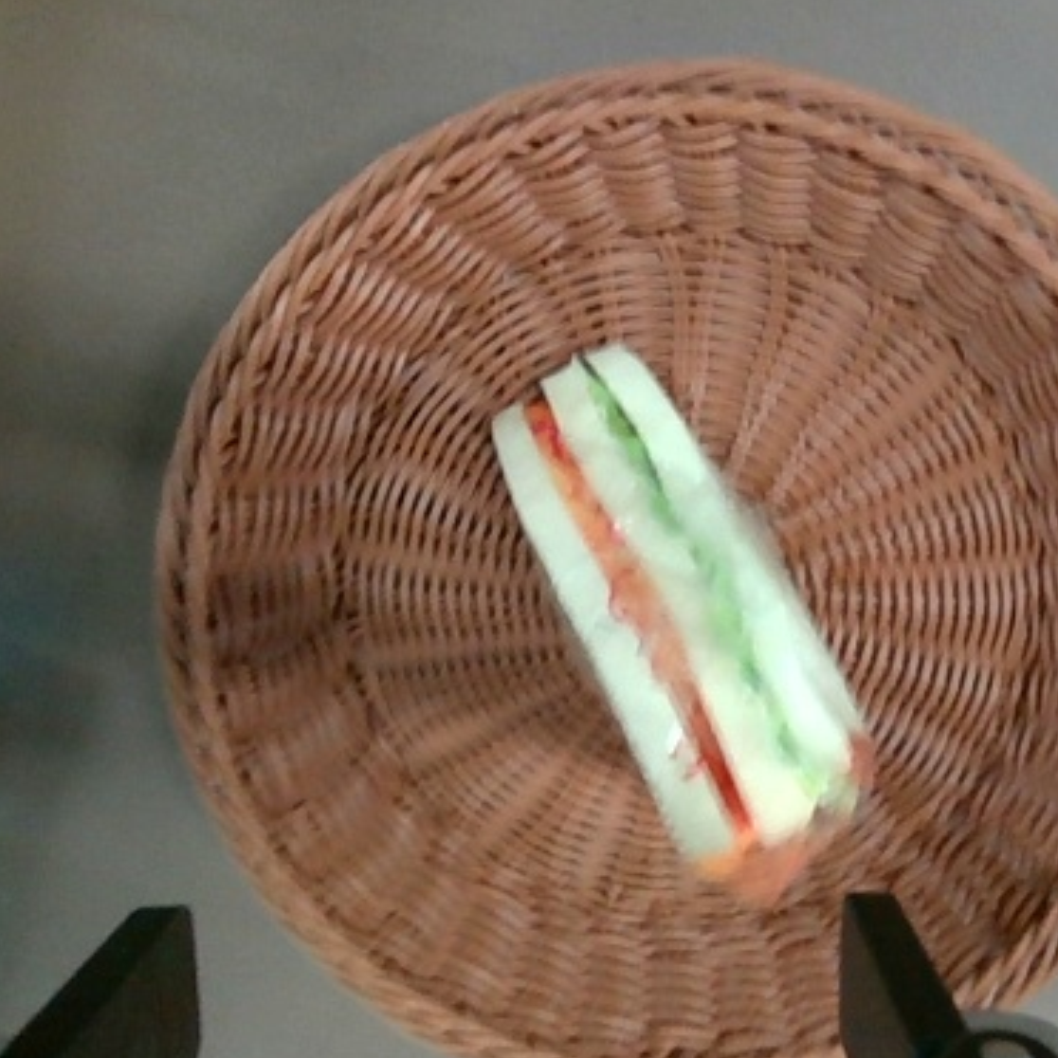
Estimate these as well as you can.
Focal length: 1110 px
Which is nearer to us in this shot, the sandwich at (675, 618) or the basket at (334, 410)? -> The nearer one is the sandwich.
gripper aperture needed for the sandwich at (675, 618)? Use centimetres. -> It's about 5.0 centimetres across.
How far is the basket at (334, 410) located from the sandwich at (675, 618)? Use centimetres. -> I get 13.7 centimetres.
